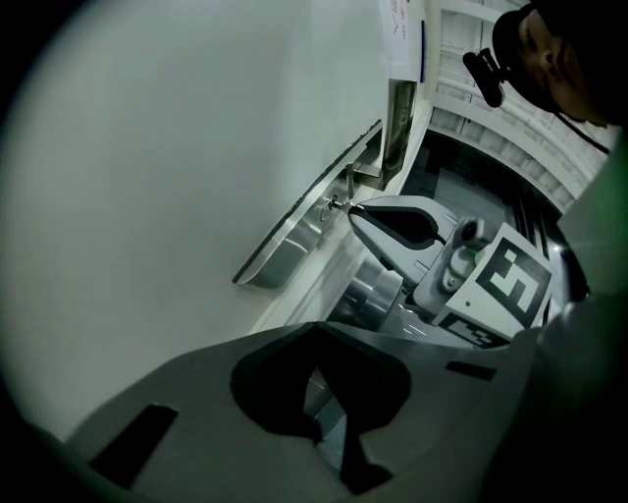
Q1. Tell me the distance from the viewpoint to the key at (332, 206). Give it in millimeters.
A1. 181 millimeters.

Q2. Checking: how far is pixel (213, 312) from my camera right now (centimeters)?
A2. 11.9 centimeters.

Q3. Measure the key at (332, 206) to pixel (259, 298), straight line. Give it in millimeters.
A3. 144 millimeters.

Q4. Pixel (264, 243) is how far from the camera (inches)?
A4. 5.3 inches.

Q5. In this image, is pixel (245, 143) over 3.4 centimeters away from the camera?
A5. Yep.

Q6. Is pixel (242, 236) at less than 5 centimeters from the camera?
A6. Nope.

